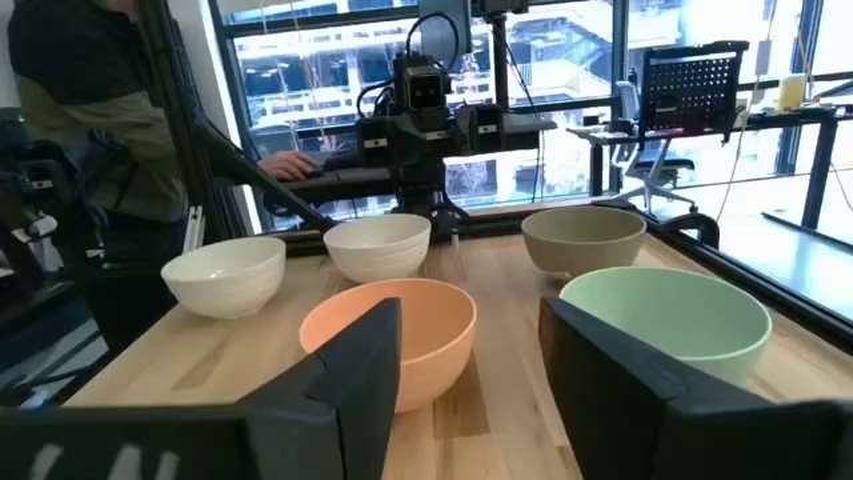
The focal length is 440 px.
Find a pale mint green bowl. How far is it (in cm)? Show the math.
Position in the image: (676, 308)
Endpoints: (601, 270), (762, 351)
Apparent size = √((762 − 601)² + (351 − 270)²) = 180 px
Actual size ≈ 15.0 cm
Distance from the camera = focal length × actual size / apparent size = 440 × 15.0 / 180 = 36.7 cm
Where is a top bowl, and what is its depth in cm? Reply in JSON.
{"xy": [591, 231], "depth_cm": 60.4}
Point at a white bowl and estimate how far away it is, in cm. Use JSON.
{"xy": [223, 278], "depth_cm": 50.2}
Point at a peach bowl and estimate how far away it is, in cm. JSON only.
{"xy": [440, 308], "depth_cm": 41.5}
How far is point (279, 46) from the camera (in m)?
3.457
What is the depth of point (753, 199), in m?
3.438
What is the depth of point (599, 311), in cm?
41.0
